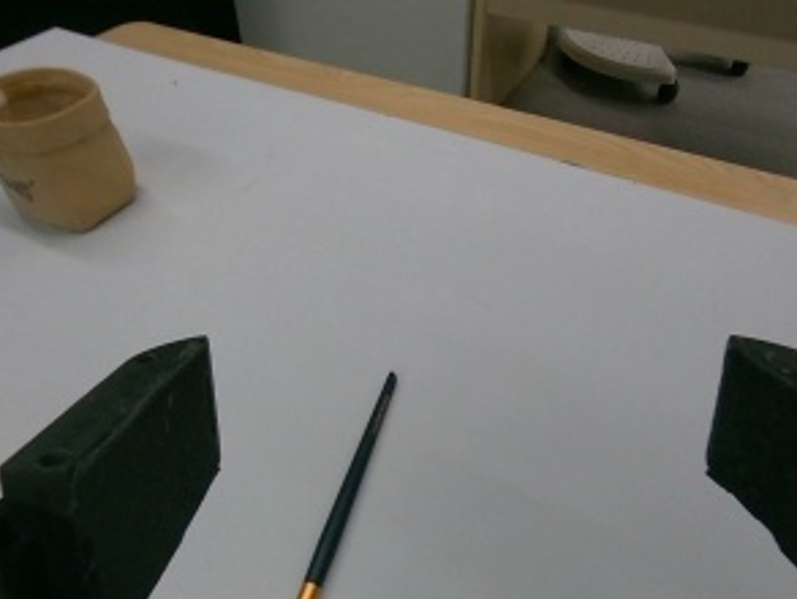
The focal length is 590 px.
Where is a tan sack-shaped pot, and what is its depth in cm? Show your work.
Location: (55, 151)
Edge pixels: (19, 71), (91, 227)
Apparent span = sqrt((91 - 19)^2 + (227 - 71)^2) = 172 px
Real span ≈ 10.4 cm
Depth = focal length * real span / apparent span = 590 * 10.4 / 172 = 35.7 cm
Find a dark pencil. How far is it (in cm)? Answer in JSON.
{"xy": [341, 510], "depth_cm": 24.6}
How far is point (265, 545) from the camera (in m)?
0.239
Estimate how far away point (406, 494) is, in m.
0.255
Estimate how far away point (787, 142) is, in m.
1.600
